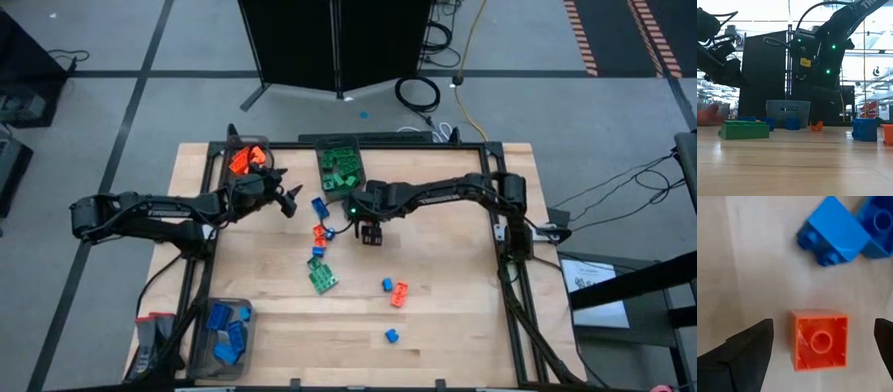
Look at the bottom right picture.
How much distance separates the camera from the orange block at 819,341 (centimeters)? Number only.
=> 11.7
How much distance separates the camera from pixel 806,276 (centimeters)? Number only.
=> 13.2
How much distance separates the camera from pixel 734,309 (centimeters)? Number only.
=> 12.5
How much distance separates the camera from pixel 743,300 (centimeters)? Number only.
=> 12.5
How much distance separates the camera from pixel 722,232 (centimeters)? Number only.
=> 12.0
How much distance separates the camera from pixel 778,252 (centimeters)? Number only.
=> 12.7
